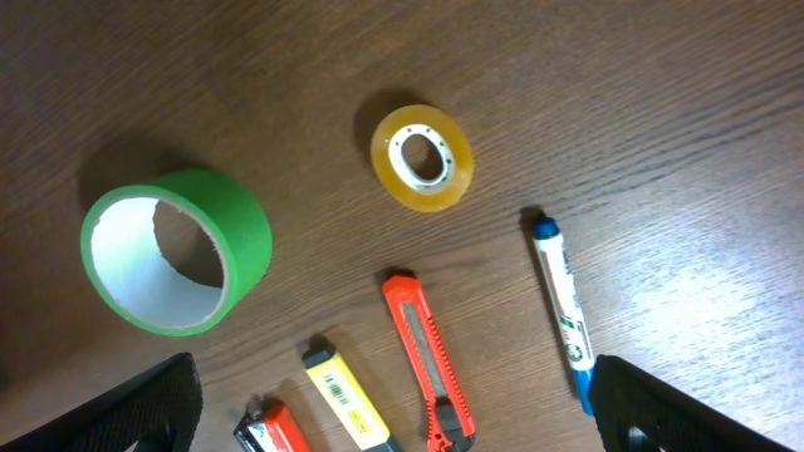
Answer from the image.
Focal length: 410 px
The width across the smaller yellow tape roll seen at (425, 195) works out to 50 millimetres.
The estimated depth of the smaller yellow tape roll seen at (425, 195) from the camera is 225 millimetres.
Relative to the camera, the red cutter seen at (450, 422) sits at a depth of 279 millimetres.
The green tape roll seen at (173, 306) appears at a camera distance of 249 millimetres.
